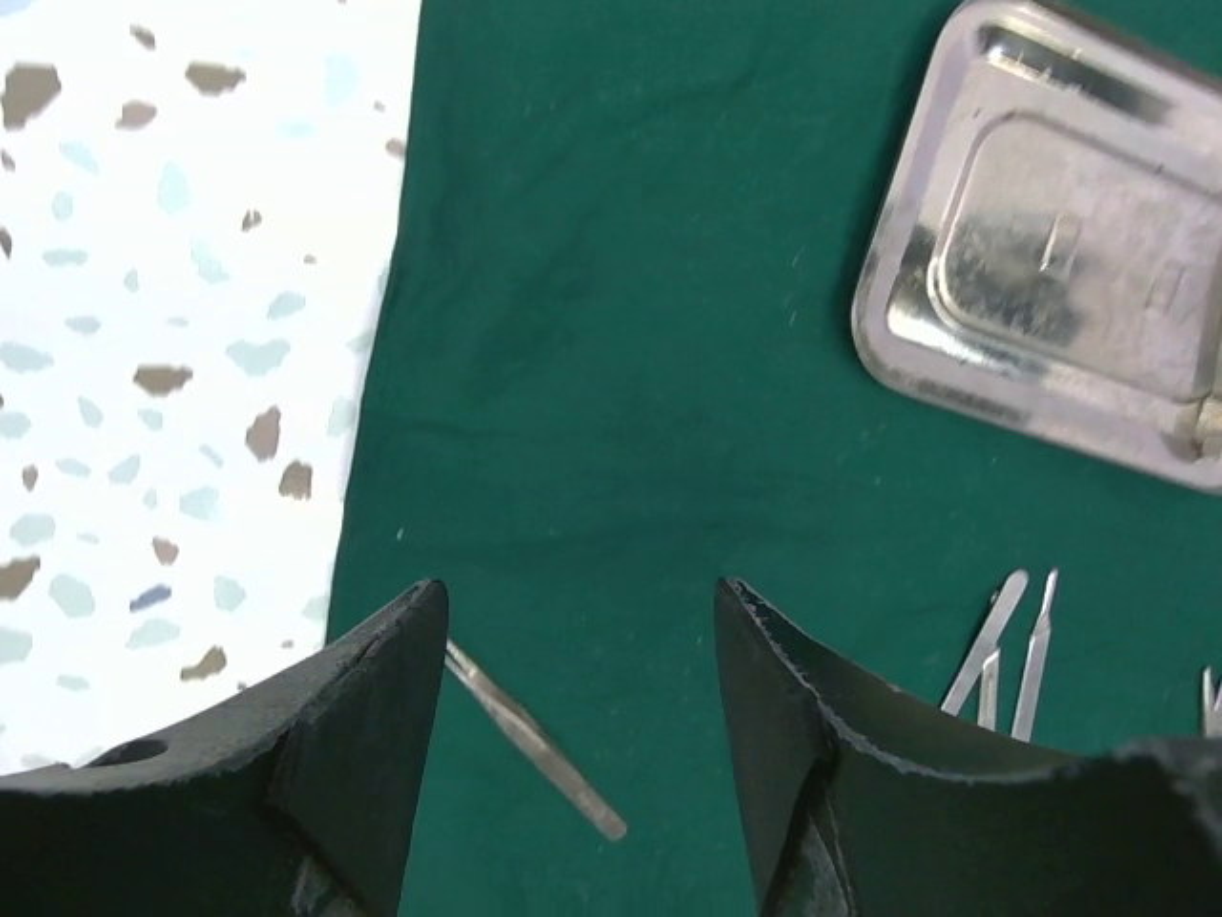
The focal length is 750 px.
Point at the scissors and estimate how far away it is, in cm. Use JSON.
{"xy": [982, 663], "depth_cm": 35.9}
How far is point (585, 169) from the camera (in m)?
0.28
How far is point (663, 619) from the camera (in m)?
0.32
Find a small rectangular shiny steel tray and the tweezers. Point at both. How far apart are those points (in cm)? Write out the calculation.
Small rectangular shiny steel tray: pixel (1041, 285), depth: about 32.9 cm
Tweezers: pixel (520, 726), depth: about 32.1 cm
Difference in the image plane: about 30.1 cm
Depth difference = 32.9 - 32.1 = 0.8 cm
Straight-line distance = sqrt(difference in the image plane^2 + depth difference^2) = sqrt(30.1^2 + 0.8^2) = 30.1 cm
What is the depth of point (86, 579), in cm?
27.7
